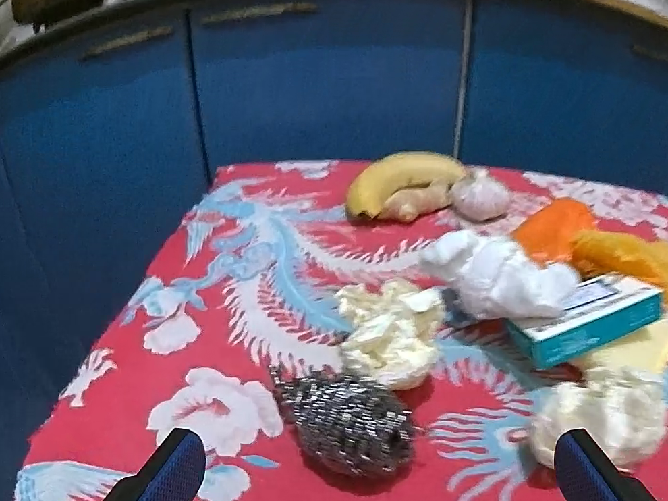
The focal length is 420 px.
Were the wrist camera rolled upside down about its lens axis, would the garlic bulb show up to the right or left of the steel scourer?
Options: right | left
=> left
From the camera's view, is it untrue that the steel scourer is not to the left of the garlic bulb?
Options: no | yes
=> yes
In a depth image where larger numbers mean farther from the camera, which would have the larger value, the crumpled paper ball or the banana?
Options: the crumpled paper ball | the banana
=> the banana
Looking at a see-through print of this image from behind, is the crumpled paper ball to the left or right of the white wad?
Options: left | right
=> left
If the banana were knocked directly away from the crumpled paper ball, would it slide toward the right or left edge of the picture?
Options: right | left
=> left
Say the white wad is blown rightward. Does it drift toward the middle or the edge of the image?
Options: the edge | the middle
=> the edge
